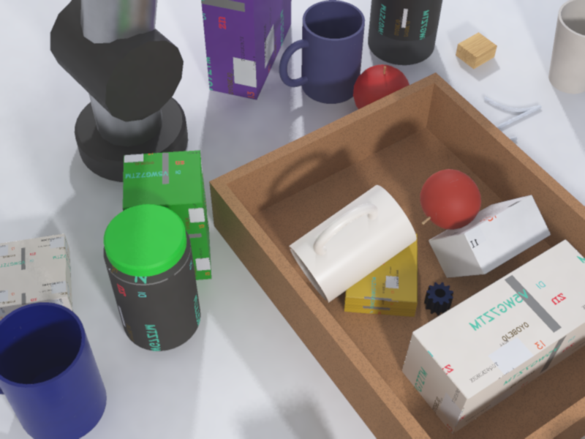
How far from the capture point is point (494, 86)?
1.094 metres

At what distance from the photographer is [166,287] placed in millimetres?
773

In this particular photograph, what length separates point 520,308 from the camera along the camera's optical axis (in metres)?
0.797

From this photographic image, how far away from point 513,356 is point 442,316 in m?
0.071

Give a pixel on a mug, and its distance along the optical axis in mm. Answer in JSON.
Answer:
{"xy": [353, 242], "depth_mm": 844}

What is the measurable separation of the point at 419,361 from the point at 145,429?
0.260 meters

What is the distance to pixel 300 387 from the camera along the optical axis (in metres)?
0.836

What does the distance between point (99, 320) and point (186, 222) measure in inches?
5.72

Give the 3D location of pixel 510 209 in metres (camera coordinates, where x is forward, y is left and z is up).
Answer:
(0.860, -0.215, 0.010)

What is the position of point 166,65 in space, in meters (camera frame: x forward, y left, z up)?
(0.906, 0.131, 0.160)

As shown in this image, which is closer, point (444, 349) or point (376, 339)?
point (444, 349)

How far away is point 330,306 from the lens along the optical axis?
2.917 ft

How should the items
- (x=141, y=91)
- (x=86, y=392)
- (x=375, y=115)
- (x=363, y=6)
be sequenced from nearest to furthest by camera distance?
1. (x=86, y=392)
2. (x=141, y=91)
3. (x=375, y=115)
4. (x=363, y=6)

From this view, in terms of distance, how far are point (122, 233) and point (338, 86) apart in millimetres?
390

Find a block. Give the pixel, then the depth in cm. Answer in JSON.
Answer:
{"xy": [476, 50], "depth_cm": 110.5}

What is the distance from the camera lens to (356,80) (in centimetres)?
106.4

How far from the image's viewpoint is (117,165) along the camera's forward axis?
967 millimetres

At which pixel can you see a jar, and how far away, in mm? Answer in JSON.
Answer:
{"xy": [153, 276], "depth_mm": 760}

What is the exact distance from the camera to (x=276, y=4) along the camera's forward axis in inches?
41.70

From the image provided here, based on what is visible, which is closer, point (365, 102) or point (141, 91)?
point (141, 91)
